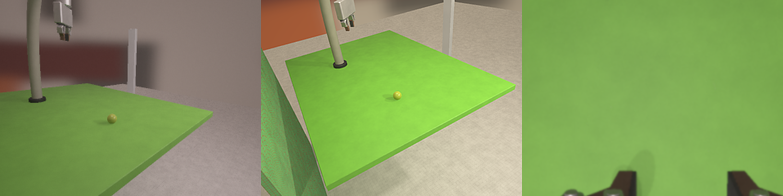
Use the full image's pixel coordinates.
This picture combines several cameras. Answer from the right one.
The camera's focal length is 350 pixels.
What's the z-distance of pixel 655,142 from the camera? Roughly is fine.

48 centimeters.

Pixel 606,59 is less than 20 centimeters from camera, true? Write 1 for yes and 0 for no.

0

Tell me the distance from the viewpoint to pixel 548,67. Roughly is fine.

46 centimeters.

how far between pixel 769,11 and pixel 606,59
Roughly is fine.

22 centimeters.

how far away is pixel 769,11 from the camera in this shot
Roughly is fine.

45 centimeters.

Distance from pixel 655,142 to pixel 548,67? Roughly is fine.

17 centimeters.

